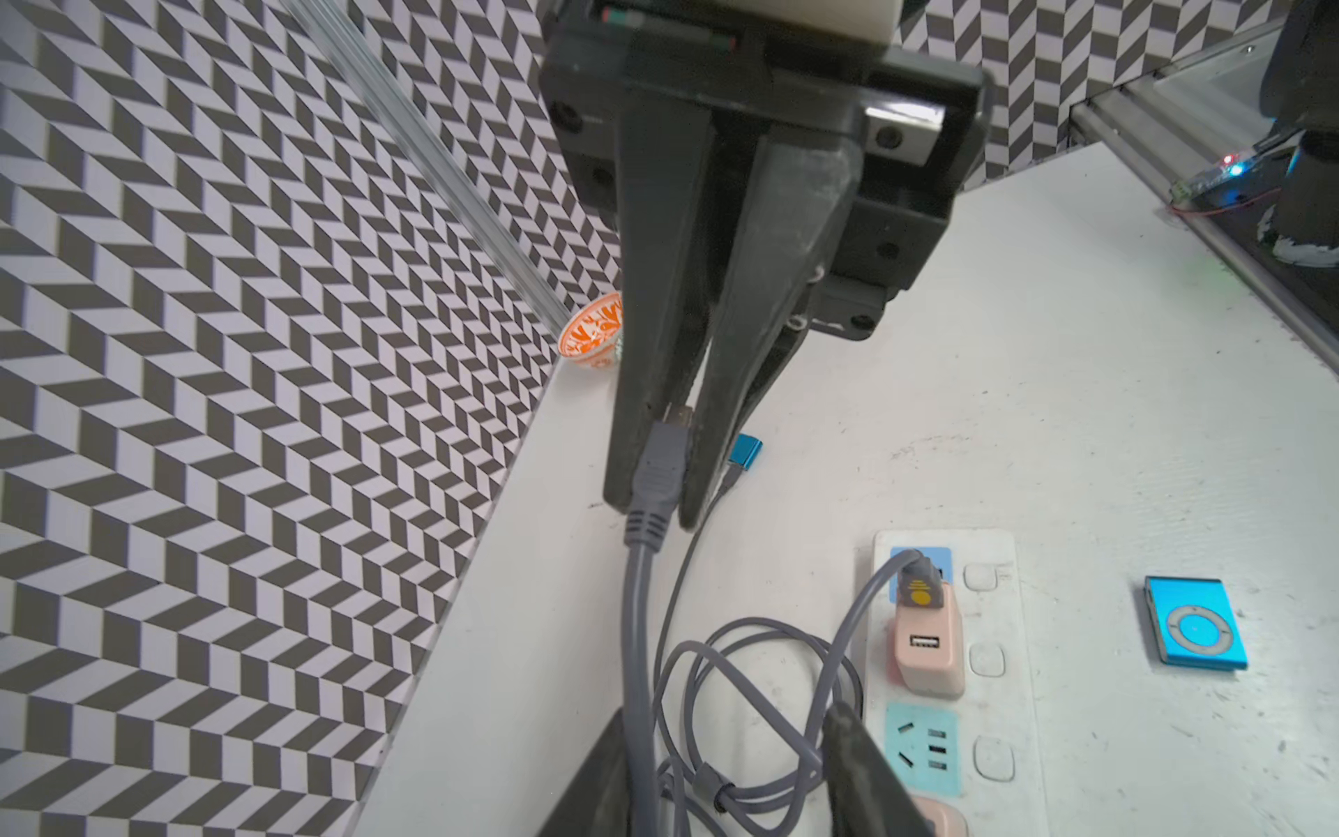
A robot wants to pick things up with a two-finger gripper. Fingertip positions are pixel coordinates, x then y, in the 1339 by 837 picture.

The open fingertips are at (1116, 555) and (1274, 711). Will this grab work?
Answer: Yes

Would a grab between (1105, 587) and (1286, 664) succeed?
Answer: Yes

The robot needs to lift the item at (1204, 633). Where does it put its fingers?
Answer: [[1122, 618], [1262, 631]]

